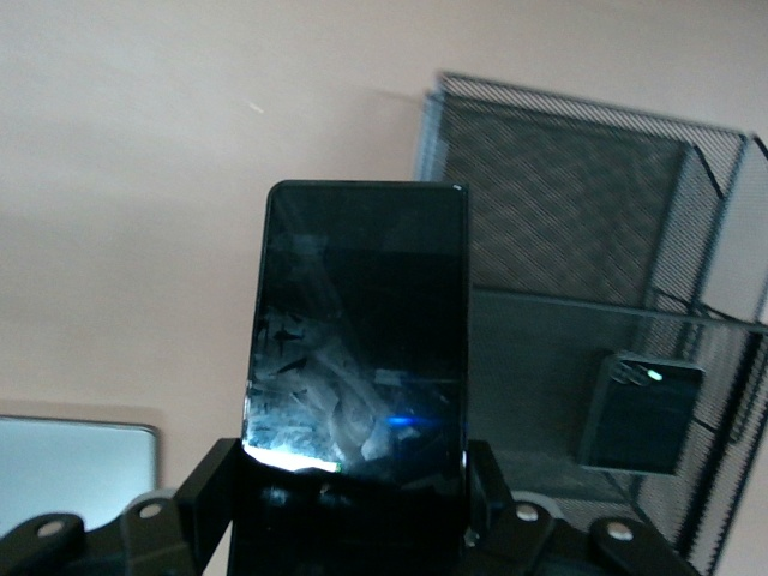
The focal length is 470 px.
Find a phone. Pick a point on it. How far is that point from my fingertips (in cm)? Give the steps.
Where the fingertips would meet: pixel (356, 458), depth ≈ 16.4 cm
Phone: pixel (355, 395), depth ≈ 14.6 cm
Ahead = object depth - fingertip depth = 14.6 - 16.4 = -1.8 cm
Right of the fingertips ≈ 0.1 cm
Down from the fingertips ≈ -2.7 cm
Total distance = √(ahead² + right² + down²) = √((-1.8)² + 0.1² + (-2.7)²) = 3.2 cm
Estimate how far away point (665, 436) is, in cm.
31.3
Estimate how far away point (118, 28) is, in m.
0.361
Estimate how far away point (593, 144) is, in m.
0.407
